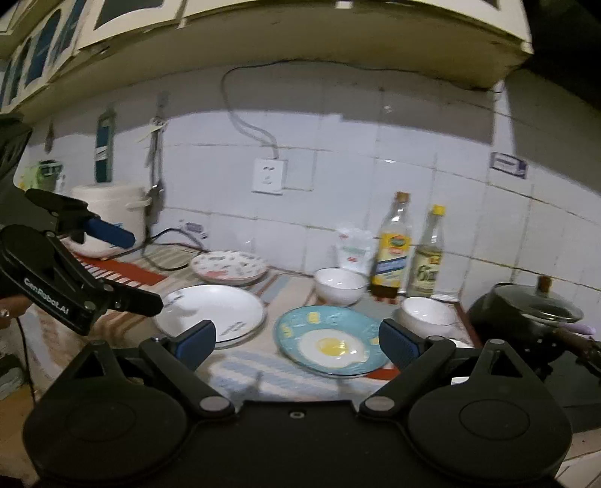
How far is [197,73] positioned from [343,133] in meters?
0.50

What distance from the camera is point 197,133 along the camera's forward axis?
751 mm

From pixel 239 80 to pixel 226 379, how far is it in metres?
0.75

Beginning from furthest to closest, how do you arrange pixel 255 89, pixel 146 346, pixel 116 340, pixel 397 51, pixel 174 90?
1. pixel 174 90
2. pixel 255 89
3. pixel 397 51
4. pixel 116 340
5. pixel 146 346

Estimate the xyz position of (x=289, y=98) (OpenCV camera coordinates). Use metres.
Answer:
(-0.019, -0.430, 0.655)

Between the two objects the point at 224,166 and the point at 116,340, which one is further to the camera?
the point at 224,166

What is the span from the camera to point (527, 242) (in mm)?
580

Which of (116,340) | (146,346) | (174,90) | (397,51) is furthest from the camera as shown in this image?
(174,90)

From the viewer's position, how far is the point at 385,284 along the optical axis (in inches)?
26.20

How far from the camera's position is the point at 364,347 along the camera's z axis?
1.517 ft

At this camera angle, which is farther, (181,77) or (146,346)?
(181,77)

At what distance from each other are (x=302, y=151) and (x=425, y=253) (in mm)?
404

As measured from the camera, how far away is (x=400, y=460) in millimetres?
40

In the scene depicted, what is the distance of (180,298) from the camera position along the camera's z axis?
20.07 inches

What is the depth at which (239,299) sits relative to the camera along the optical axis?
52.6cm

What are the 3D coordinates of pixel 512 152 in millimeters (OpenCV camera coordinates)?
(570, -285, 530)

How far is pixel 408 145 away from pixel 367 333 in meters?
0.46

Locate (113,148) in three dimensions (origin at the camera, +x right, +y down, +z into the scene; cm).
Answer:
(-70.7, -43.4, 84.8)

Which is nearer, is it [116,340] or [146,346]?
[146,346]

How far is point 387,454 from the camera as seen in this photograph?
0.137ft

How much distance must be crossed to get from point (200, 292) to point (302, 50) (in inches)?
24.16

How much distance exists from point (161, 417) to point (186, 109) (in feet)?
2.99

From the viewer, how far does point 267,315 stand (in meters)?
0.54
